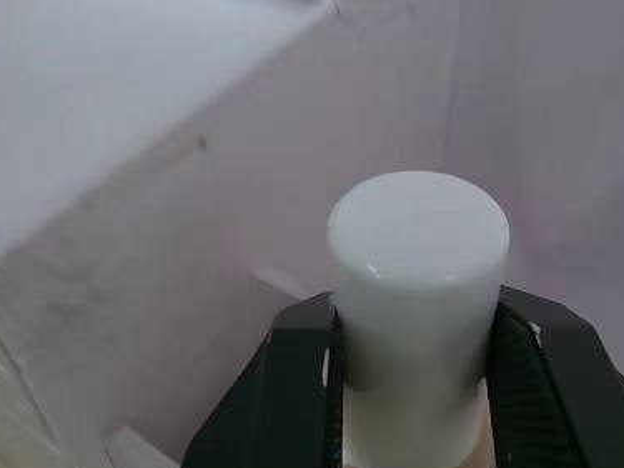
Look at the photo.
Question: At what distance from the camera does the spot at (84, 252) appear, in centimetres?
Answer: 12.9 centimetres

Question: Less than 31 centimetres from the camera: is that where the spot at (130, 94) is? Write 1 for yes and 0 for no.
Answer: 1

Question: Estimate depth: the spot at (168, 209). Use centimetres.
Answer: 14.2 centimetres

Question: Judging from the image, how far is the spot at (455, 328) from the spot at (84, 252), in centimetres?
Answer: 7.8 centimetres

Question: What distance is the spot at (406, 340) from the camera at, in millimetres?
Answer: 84 millimetres

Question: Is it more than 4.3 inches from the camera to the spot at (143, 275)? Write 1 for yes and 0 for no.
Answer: 1

